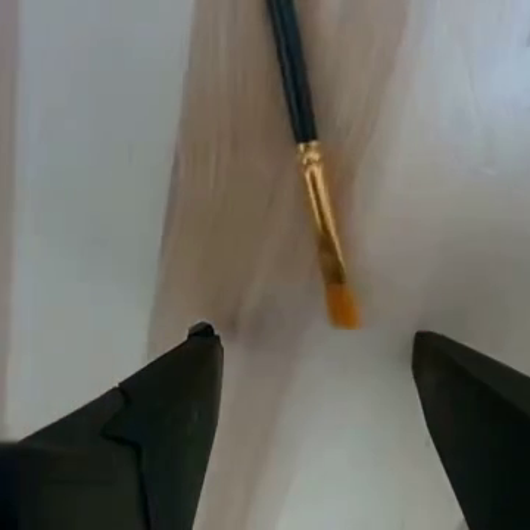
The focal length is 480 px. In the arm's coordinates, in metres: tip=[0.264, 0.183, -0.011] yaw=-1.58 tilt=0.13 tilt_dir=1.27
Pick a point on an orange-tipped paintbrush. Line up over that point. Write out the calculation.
Orange-tipped paintbrush: pixel (317, 205)
Spot straight below the gripper: (325, 340)
Gap right in the picture ≈ -0.003 m
Gap up in the picture ≈ 0.033 m
Picture right, in the arm's axes = (cos(yaw), sin(yaw)) = (cos(-1.58), sin(-1.58)) = (-0.009, -1.000)
Picture up, in the arm's axes = (-sin(yaw), cos(yaw)) = (1.000, -0.009)
Move = gap right * picture right + gap up * picture up = -0.003 * (-0.009, -1.000) + 0.033 * (1.000, -0.009) = (0.033, 0.003) m
New position = tip + move = (0.264, 0.183) + (0.033, 0.003) = (0.297, 0.186) m
Length of the move = sqrt(0.033^2 + 0.003^2) = 0.033 m
Lined up before moving (within 0.02 m)? 0.033 >= 0.02, so no
